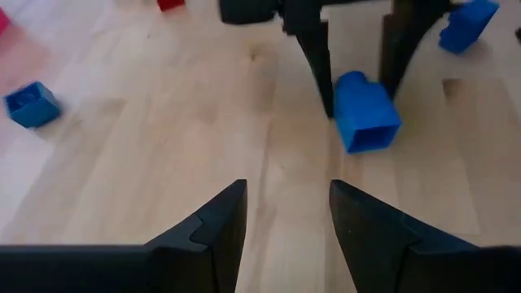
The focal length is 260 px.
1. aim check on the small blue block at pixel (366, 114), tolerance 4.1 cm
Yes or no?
No.
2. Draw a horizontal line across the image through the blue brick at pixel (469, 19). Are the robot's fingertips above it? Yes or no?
No.
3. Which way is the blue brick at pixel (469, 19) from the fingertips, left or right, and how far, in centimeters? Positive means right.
+16.0
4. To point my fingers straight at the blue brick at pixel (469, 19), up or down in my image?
up
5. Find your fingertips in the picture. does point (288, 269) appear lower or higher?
Lower.
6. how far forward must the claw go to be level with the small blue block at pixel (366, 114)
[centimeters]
7.7
